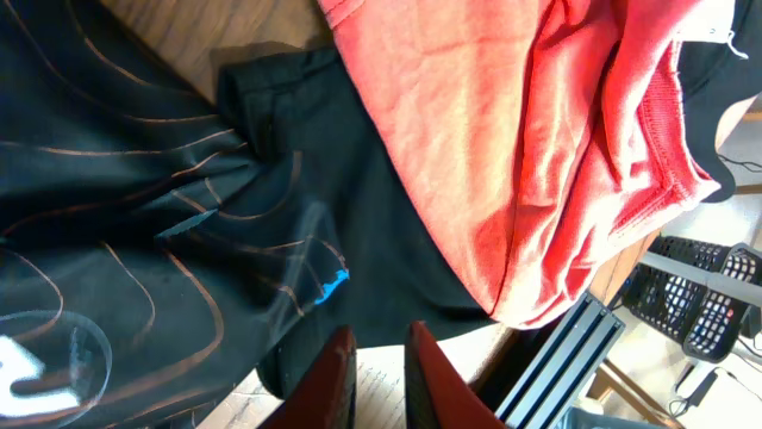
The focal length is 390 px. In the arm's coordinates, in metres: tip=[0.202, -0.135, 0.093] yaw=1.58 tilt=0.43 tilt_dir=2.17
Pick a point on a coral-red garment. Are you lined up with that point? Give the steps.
Coral-red garment: pixel (519, 91)
Going straight down, the gripper lands at: (307, 250)
Offset right in the image ~ 0.110 m
Offset up in the image ~ 0.076 m
Image right, in the arm's axes = (cos(yaw), sin(yaw)) = (cos(1.58), sin(1.58)) = (-0.009, 1.000)
Image up, in the arm's axes = (-sin(yaw), cos(yaw)) = (-1.000, -0.009)
Move = offset right * image right + offset up * image up = 0.110 * (-0.009, 1.000) + 0.076 * (-1.000, -0.009) = (-0.077, 0.109) m
Goal = tip + move = (0.202, -0.135) + (-0.077, 0.109) = (0.125, -0.026) m
Length of the move = sqrt((-0.077)**2 + 0.109**2) = 0.133 m
Lined up (within 0.02 m)? 0.133 >= 0.02, so no
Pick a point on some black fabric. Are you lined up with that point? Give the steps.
Black fabric: pixel (720, 78)
Going straight down, the gripper lands at: (307, 250)
Offset right in the image ~ 0.261 m
Offset up in the image ~ 0.090 m
Image right, in the arm's axes = (cos(yaw), sin(yaw)) = (cos(1.58), sin(1.58)) = (-0.009, 1.000)
Image up, in the arm's axes = (-sin(yaw), cos(yaw)) = (-1.000, -0.009)
Move = offset right * image right + offset up * image up = 0.261 * (-0.009, 1.000) + 0.090 * (-1.000, -0.009) = (-0.092, 0.260) m
Goal = tip + move = (0.202, -0.135) + (-0.092, 0.260) = (0.110, 0.125) m
Length of the move = sqrt((-0.092)**2 + 0.260**2) = 0.276 m
Lined up (within 0.02 m)? 0.276 >= 0.02, so no
